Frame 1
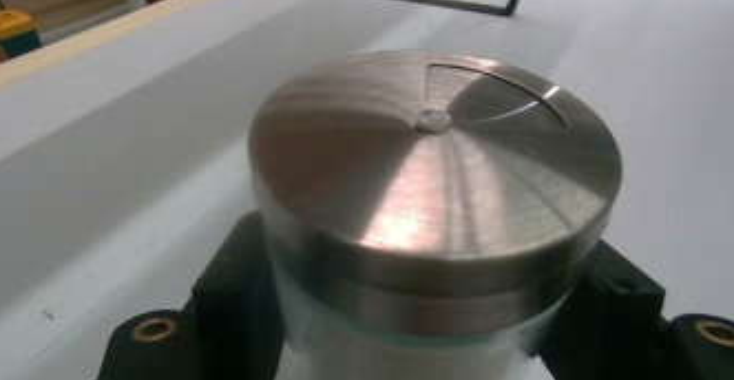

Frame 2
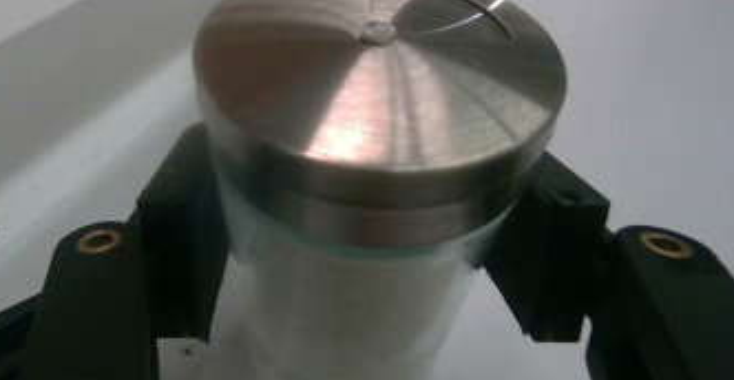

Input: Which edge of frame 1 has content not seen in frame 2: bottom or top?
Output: top
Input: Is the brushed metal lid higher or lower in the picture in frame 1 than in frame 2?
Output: lower
